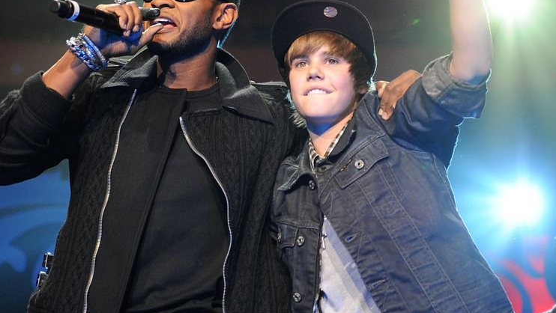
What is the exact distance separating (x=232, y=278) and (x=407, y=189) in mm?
657

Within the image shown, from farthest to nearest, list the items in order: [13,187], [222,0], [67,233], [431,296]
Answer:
1. [13,187]
2. [222,0]
3. [67,233]
4. [431,296]

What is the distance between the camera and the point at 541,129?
5.79 meters

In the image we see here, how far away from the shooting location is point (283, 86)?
283 centimetres

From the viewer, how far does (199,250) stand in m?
2.29

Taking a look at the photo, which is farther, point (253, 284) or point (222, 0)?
point (222, 0)

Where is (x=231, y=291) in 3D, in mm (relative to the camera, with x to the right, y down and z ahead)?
(-153, 442, 2252)

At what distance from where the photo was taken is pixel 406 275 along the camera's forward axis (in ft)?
6.38

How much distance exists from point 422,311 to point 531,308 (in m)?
4.43

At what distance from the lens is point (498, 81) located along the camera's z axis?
19.5 ft

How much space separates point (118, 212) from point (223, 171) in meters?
0.37

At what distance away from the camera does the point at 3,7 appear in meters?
6.47

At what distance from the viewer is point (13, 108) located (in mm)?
2190

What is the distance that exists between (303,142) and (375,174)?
21.9 inches

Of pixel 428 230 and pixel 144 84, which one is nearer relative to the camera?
pixel 428 230

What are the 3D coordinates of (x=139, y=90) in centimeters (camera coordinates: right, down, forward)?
(-51, -24, 255)

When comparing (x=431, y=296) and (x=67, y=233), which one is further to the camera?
(x=67, y=233)

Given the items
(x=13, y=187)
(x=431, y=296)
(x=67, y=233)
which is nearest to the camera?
(x=431, y=296)

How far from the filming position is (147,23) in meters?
2.43

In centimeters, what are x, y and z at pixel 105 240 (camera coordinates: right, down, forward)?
(-56, 27, 226)

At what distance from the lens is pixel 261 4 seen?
6.22 m

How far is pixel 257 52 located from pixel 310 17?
3902mm

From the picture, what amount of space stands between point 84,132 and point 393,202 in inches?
44.3
